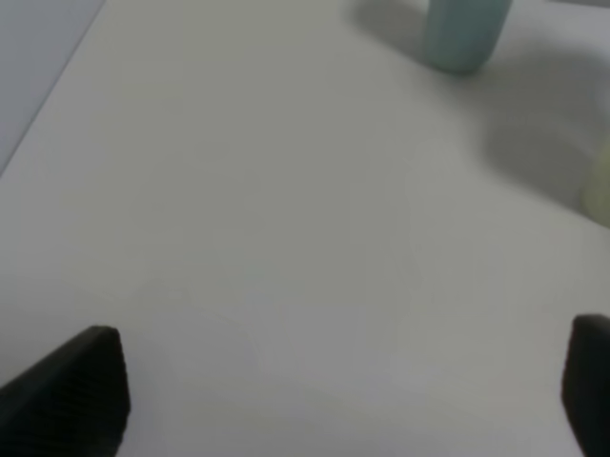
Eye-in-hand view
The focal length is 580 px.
(1) Distance of point <326, 353> from camera < 73 cm? Write 1 for yes and 0 for no.
Solution: 1
(2) Need depth of point <484, 78> from the camera. (in cm)
Solution: Roughly 46.9 cm.
(3) dist point <484, 78> to point <444, 288>, in cm?
Solution: Roughly 20.8 cm in a straight line.
(4) Tell which is farther away: point <235, 62> or point <253, 202>.
Solution: Point <235, 62>.
(5) Report the depth value at point <602, 187>. (in cm)
Solution: 36.1 cm or so.
(6) Camera-to-point <24, 281> range, in cm?
Solution: 34.5 cm, roughly.
